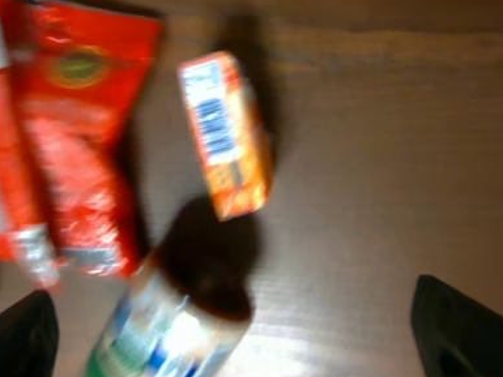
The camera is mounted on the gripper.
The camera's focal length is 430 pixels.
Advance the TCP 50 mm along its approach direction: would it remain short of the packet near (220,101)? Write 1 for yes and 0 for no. 1
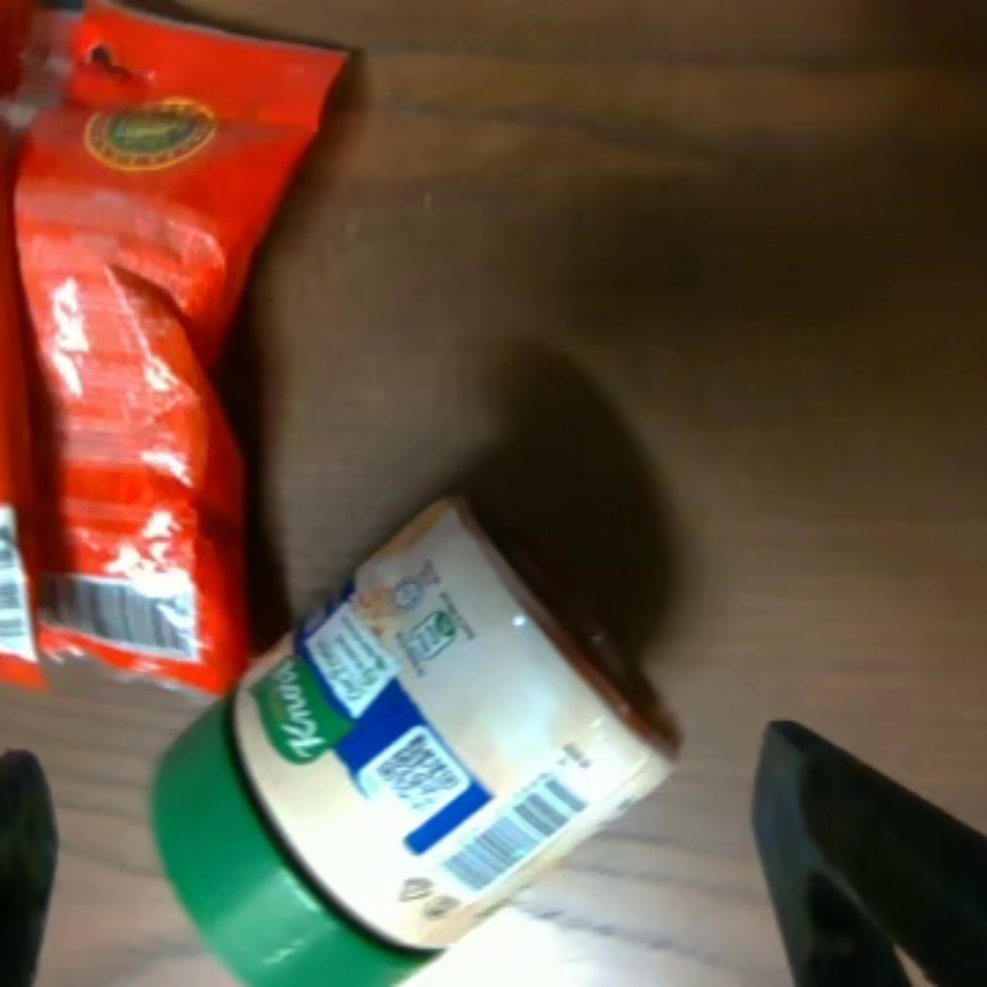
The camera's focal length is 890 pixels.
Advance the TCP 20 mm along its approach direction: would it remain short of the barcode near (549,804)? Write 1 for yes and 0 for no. 1
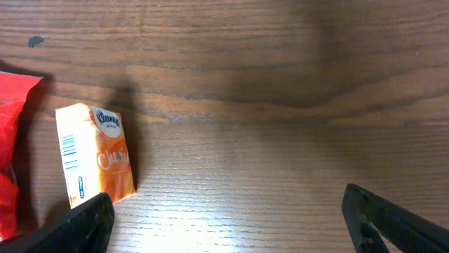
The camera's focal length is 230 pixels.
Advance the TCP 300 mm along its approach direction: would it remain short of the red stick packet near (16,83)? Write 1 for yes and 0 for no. 0
